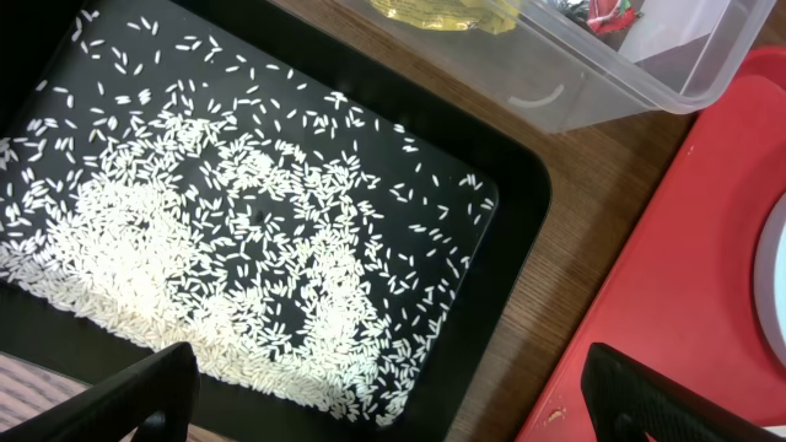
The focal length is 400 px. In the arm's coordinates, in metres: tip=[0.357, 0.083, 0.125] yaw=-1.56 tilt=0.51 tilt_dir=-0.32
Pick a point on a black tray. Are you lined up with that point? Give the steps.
Black tray: pixel (44, 337)
Spot straight below the gripper: (349, 288)
Error right in the picture: about -0.141 m
Error up in the picture: about -0.017 m
Picture right, in the arm's axes = (cos(yaw), sin(yaw)) = (cos(-1.56), sin(-1.56)) = (0.011, -1.000)
Picture up, in the arm's axes = (-sin(yaw), cos(yaw)) = (1.000, 0.011)
Move = error right * picture right + error up * picture up = -0.141 * (0.011, -1.000) + (-0.017) * (1.000, 0.011) = (-0.019, 0.141) m
New position = tip + move = (0.357, 0.083) + (-0.019, 0.141) = (0.338, 0.224) m
Length of the move = sqrt((-0.019)^2 + 0.141^2) = 0.142 m
Lined up (within 0.02 m)? 0.142 >= 0.02, so no
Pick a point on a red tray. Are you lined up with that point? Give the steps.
Red tray: pixel (672, 311)
Spot straight below the gripper: (349, 288)
Error right in the picture: about 0.217 m
Error up in the picture: about -0.020 m
Picture right, in the arm's axes = (cos(yaw), sin(yaw)) = (cos(-1.56), sin(-1.56)) = (0.011, -1.000)
Picture up, in the arm's axes = (-sin(yaw), cos(yaw)) = (1.000, 0.011)
Move = error right * picture right + error up * picture up = 0.217 * (0.011, -1.000) + (-0.020) * (1.000, 0.011) = (-0.018, -0.217) m
New position = tip + move = (0.357, 0.083) + (-0.018, -0.217) = (0.339, -0.134) m
Length of the move = sqrt((-0.018)^2 + (-0.217)^2) = 0.218 m
Lined up (within 0.02 m)? 0.218 >= 0.02, so no
